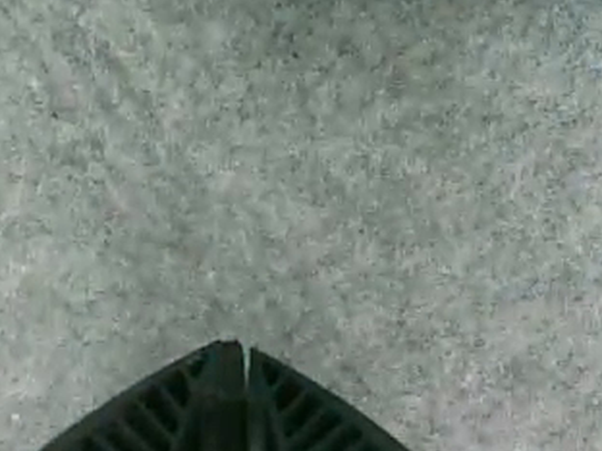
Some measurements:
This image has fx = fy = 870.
> How far is point (x=392, y=76) from point (x=388, y=326) in centimeters?
roughly 6.8 centimetres
> Range to point (x=8, y=305) in centimeters?
roughly 23.6 centimetres
> What's the distance to point (x=309, y=253) from the camera position in centimeters?
roughly 23.2 centimetres
> How far does point (x=514, y=392) lie from the point of view of this shot in centimeters?
roughly 24.2 centimetres
> What's the as-the-crow-flies distance from point (x=514, y=392) to point (x=309, y=253) in centimeters?
roughly 7.0 centimetres
> How far is point (x=8, y=305) away from point (x=552, y=53) in centimeters?
roughly 15.8 centimetres
> Tell me the distance from the camera to point (x=388, y=326). Report lengths in centimeters.
roughly 23.7 centimetres
